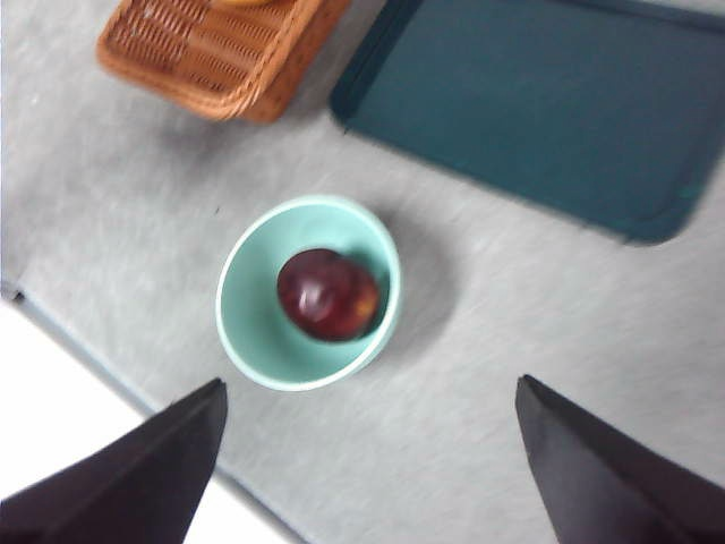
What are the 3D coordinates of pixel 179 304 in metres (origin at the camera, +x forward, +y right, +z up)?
(0.401, -0.150, -0.026)

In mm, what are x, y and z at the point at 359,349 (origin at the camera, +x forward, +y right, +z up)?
(333, -8, -52)

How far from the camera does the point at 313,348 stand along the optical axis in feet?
1.133

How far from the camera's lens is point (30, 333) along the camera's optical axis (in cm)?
44.4

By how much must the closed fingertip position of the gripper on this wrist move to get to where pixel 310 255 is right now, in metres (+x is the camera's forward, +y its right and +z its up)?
(0.192, -0.038, 0.039)

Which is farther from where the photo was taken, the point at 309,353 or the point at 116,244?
the point at 116,244

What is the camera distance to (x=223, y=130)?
1.450 feet

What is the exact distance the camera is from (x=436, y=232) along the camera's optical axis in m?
0.348

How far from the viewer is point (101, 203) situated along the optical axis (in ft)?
1.520

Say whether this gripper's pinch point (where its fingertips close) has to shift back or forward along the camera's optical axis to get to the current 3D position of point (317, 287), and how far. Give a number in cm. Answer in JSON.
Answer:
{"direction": "forward", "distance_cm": 17.7}

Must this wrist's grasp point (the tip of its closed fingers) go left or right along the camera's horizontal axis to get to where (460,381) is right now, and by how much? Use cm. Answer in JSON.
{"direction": "right", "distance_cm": 5.4}

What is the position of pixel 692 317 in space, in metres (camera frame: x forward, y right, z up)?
(0.283, 0.177, -0.026)

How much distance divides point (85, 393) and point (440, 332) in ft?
0.937

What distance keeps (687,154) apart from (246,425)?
1.079 feet

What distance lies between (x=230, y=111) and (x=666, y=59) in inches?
11.51

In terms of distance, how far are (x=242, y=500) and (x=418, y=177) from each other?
0.249 m

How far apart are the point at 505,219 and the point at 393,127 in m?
0.113

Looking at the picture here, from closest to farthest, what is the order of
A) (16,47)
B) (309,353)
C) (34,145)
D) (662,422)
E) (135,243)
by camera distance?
(662,422)
(309,353)
(135,243)
(34,145)
(16,47)

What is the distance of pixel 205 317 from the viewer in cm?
39.0

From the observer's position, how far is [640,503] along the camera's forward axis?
0.246ft

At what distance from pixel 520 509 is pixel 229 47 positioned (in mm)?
429

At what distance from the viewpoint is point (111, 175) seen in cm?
47.0

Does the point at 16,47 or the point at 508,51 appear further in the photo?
the point at 16,47

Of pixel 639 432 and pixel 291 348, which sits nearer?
pixel 639 432

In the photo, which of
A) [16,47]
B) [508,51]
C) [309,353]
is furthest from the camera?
[16,47]

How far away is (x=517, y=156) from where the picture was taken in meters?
0.342

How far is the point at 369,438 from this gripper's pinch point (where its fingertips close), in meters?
0.212
